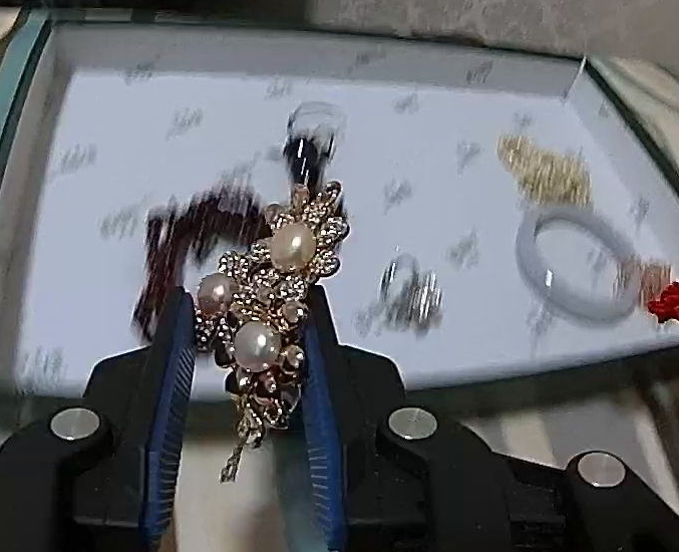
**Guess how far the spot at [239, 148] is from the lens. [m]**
0.285 m

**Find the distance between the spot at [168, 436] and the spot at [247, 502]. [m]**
0.115 m

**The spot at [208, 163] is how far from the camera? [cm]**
27.5 cm

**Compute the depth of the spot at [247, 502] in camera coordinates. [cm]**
18.5 cm

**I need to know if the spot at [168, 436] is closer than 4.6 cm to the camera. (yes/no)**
no

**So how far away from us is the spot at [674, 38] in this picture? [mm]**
736 mm

